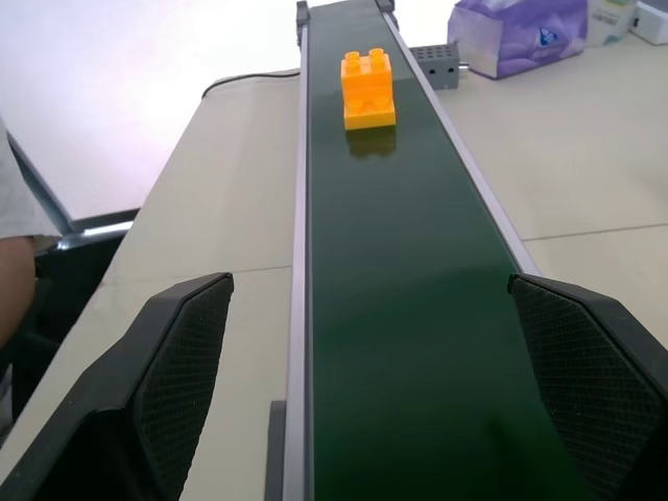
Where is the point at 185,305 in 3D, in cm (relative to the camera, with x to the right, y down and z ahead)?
(-2.7, 1.0, 7.6)

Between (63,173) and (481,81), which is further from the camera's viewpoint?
(63,173)

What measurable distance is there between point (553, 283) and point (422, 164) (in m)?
0.141

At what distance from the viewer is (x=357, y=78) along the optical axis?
9.66 inches

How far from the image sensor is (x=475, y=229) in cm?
17.5

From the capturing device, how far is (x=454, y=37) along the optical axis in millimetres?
482

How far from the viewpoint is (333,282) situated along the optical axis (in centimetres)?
16.3

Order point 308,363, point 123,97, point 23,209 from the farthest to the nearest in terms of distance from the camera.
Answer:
point 123,97, point 23,209, point 308,363

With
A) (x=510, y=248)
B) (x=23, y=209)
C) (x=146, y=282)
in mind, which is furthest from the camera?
(x=23, y=209)

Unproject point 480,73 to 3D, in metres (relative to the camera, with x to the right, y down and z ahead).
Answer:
(0.168, -0.204, 0.467)

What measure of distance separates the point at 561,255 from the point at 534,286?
18.9 cm

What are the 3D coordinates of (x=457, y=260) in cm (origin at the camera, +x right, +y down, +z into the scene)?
(4.9, 0.3, 16.2)

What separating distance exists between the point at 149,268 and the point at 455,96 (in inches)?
13.74

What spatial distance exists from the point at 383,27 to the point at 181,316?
0.436 metres

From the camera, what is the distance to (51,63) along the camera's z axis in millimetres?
828

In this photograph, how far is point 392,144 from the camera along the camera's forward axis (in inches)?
9.40

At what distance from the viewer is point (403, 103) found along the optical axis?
277 mm

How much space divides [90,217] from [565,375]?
1.180m

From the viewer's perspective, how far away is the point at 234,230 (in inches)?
12.68

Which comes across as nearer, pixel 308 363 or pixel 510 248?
pixel 308 363

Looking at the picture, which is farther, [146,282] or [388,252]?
[146,282]

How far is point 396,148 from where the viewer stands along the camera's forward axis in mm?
234
